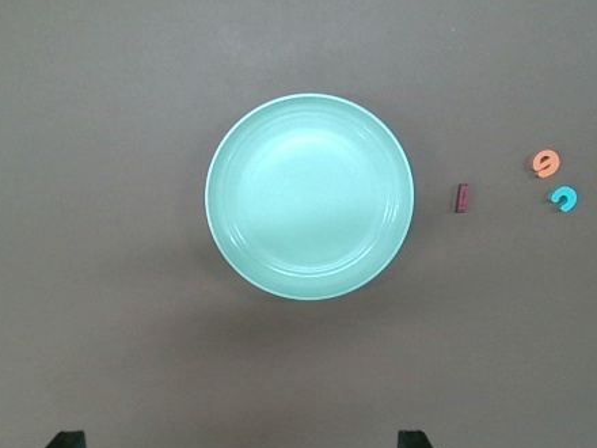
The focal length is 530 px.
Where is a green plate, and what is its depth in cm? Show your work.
Location: (308, 197)
Edges: (205, 197), (414, 197)
Size in the image = 414 - 205 = 209 px
Real size ≈ 19.8 cm
Distance = focal length * real size / size in the image = 530 * 19.8 / 209 = 50.2 cm
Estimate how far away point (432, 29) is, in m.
0.489
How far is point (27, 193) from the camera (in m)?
0.526
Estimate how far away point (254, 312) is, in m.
0.550
